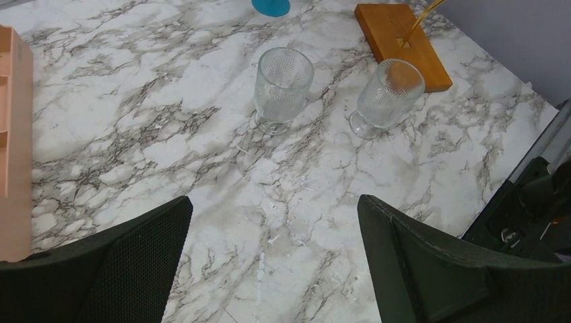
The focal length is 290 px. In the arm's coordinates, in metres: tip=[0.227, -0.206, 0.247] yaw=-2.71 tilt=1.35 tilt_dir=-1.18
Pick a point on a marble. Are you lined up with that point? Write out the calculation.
Marble: at (147, 137)
Going straight down, the gripper lands at: (247, 267)
Error right in the image ≈ -0.145 m
Error up in the image ≈ 0.166 m
Image right, in the arm's axes = (cos(yaw), sin(yaw)) = (cos(-2.71), sin(-2.71)) = (-0.908, -0.418)
Image up, in the arm's axes = (-sin(yaw), cos(yaw)) = (0.418, -0.908)
Move = error right × image right + error up × image up = -0.145 × (-0.908, -0.418) + 0.166 × (0.418, -0.908) = (0.201, -0.090) m
Target = tip + move = (0.227, -0.206) + (0.201, -0.090) = (0.428, -0.296) m
Length of the move = √(0.201² + (-0.090)²) = 0.220 m
Lined up (within 0.02 m)? 0.220 ≥ 0.02, so no
